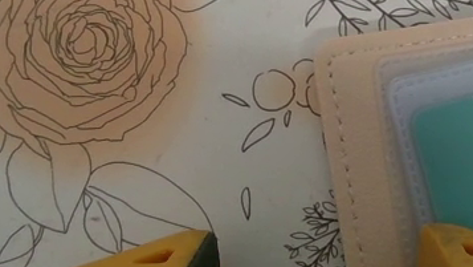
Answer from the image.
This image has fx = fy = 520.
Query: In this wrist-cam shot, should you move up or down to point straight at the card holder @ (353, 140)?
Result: Up
